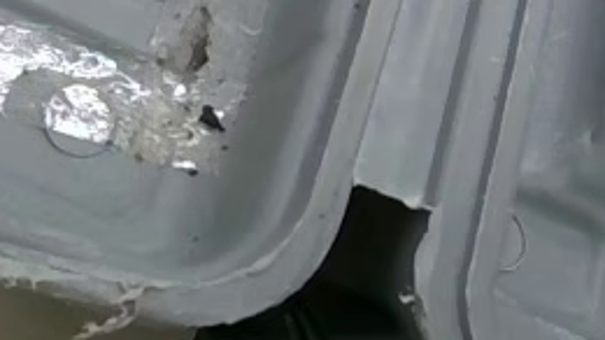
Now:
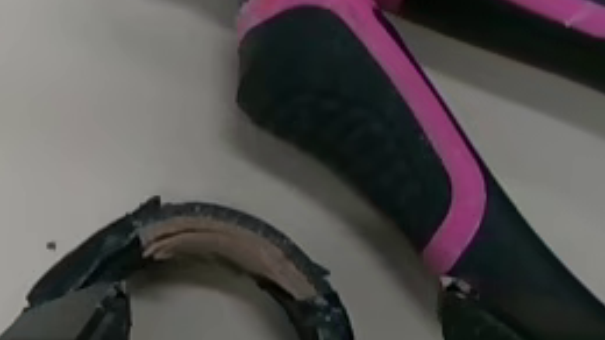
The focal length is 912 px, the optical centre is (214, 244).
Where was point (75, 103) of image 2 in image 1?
out of view
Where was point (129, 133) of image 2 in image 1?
out of view
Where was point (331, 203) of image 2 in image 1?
out of view
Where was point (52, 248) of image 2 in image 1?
out of view
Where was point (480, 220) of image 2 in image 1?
moved
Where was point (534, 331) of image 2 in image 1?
on the gripper
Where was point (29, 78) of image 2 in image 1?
out of view
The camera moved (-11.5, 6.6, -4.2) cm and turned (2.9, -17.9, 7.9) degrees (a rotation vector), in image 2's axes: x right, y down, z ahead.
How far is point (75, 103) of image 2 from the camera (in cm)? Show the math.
Same point in image 1: out of view, so can't triangulate
Depth ≈ 13.4 cm
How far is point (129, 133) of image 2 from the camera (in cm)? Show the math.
Same point in image 1: out of view, so can't triangulate
Depth ≈ 13.2 cm
